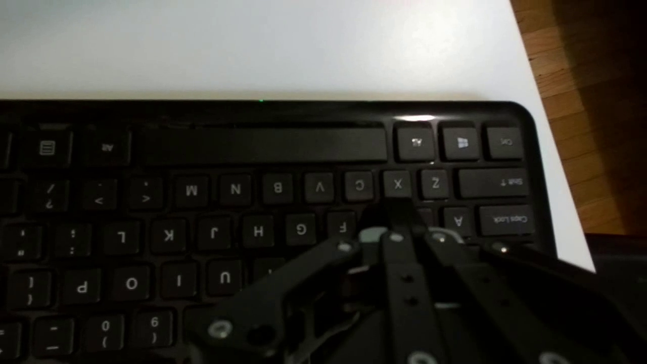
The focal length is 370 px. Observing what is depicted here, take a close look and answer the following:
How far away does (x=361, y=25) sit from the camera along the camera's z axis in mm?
204

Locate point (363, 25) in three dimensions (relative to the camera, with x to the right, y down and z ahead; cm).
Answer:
(2.0, -8.7, 20.4)

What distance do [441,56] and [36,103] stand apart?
20.1 cm

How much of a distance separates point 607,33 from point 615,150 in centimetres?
33.5

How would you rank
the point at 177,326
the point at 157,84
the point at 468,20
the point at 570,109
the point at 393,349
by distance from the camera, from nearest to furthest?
the point at 393,349, the point at 177,326, the point at 157,84, the point at 468,20, the point at 570,109

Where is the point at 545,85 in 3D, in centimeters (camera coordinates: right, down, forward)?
(59.8, -26.7, 101.4)

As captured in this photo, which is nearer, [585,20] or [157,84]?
[157,84]

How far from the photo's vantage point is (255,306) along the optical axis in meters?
0.093

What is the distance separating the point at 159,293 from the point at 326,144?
10.0cm

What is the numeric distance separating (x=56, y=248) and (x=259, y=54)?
13.0 cm

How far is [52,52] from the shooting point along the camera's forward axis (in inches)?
7.19

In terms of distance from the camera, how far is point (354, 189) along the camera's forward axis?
176mm

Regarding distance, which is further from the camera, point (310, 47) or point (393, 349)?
point (310, 47)

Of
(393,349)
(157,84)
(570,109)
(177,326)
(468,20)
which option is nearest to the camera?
(393,349)

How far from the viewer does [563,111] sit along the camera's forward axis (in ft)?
3.326

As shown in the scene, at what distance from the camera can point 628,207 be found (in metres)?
1.010

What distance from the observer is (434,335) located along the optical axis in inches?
2.96

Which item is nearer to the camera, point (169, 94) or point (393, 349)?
point (393, 349)

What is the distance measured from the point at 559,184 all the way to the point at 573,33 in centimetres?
108.5

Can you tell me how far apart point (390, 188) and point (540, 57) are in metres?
1.065

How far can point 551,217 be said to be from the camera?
7.43 inches

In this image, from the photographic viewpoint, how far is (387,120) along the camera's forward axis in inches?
7.34

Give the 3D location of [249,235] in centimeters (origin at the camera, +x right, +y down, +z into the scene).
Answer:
(-3.5, 2.4, 16.8)
